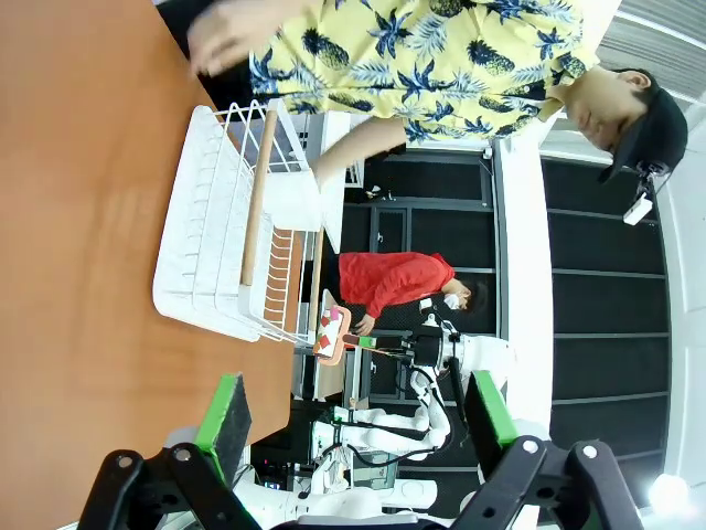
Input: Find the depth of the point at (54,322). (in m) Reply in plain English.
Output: The point at (54,322) lies at roughly 0.285m from the camera.
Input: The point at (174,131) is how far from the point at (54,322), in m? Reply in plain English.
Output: The point at (54,322) and the point at (174,131) are 0.308m apart.
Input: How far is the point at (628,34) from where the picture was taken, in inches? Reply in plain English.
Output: The point at (628,34) sits 81.2in from the camera.
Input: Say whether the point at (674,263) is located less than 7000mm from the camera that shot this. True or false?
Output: True
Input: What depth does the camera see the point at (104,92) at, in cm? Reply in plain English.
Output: The distance between the lens and the point at (104,92) is 32.7cm.
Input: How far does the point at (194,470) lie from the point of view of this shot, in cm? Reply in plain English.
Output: The distance from the camera to the point at (194,470) is 9.0cm.
